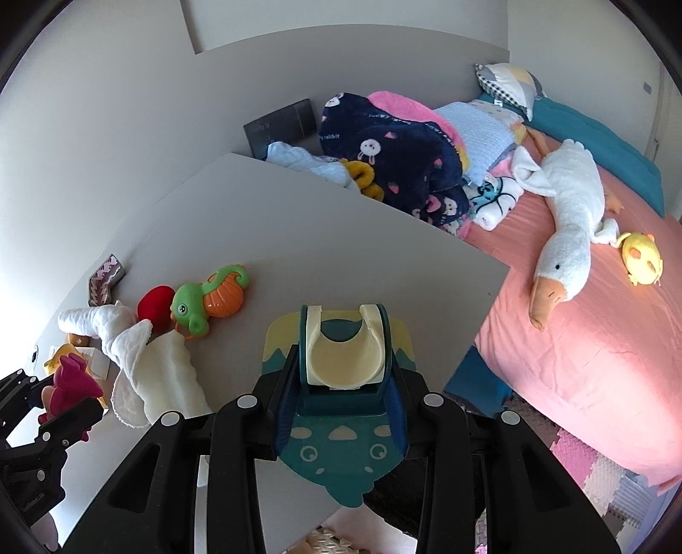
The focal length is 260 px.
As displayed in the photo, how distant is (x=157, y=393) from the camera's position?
0.445ft

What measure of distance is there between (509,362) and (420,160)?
0.619 metres

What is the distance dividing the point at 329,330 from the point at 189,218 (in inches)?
12.07

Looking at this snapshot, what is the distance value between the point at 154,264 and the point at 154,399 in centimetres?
19.3

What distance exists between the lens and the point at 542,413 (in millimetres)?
632

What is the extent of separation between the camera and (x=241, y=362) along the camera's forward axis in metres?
0.179

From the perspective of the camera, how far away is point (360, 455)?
3.80 inches

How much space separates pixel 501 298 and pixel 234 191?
0.596 m

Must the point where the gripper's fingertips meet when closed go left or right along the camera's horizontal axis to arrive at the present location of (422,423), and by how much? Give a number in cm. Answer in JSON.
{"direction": "right", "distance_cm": 2.4}

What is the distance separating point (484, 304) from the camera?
180mm

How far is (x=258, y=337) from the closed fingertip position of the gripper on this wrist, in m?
0.088

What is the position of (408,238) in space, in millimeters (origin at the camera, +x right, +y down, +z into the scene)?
(61, -43, 228)

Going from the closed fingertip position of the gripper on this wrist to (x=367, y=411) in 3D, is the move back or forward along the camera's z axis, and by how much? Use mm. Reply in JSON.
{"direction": "back", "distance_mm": 23}

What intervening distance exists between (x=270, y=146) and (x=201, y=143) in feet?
0.480

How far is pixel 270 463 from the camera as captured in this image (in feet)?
0.444

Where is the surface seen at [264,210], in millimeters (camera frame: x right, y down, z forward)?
(-88, -88, 283)

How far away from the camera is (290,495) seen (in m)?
0.122

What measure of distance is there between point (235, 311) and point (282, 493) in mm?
142

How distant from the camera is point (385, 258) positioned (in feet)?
0.718

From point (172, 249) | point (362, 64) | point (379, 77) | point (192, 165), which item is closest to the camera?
point (172, 249)

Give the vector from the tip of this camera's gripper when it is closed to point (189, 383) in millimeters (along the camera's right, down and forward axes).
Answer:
(-100, 27, 13)

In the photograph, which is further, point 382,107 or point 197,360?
point 382,107

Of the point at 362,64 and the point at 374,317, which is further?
the point at 362,64

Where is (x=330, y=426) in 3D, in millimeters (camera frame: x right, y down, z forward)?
(-4, 61, 104)

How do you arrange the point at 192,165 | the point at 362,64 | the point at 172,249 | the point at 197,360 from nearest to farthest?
the point at 197,360
the point at 172,249
the point at 192,165
the point at 362,64

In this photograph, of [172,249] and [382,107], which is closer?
[172,249]

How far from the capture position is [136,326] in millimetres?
159
